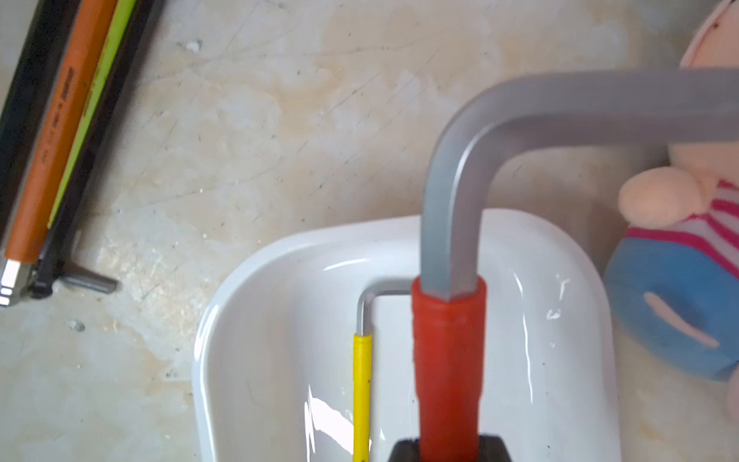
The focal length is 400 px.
The distance of the surface at (x=536, y=68) from the surface at (x=625, y=425) is about 8.2 inches.
The range from the camera to the surface at (x=435, y=382) is 2.9 inches.
Looking at the surface at (x=468, y=428) and the surface at (x=536, y=68), the camera sits closer to the surface at (x=468, y=428).
Taking depth into account, the surface at (x=39, y=372) and the surface at (x=468, y=428) are 9.5 inches apart.
